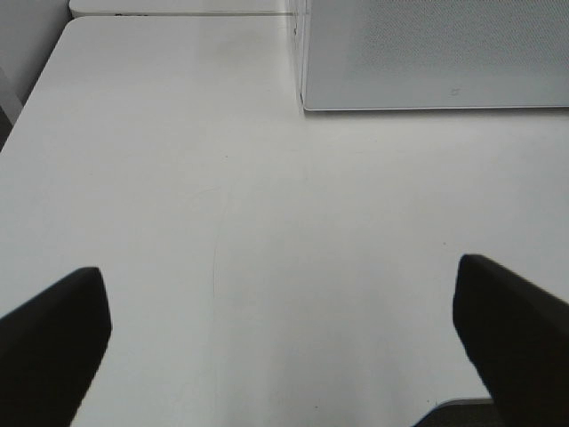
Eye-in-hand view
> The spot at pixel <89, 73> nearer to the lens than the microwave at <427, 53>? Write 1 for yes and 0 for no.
0
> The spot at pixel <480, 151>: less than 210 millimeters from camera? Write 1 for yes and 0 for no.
0
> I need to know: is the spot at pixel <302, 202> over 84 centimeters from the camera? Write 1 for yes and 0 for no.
0
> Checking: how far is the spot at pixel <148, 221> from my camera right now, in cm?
Approx. 44.4 centimeters.
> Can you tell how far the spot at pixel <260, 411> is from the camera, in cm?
Approx. 33.0 centimeters.
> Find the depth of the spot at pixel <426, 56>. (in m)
Approx. 0.488 meters.
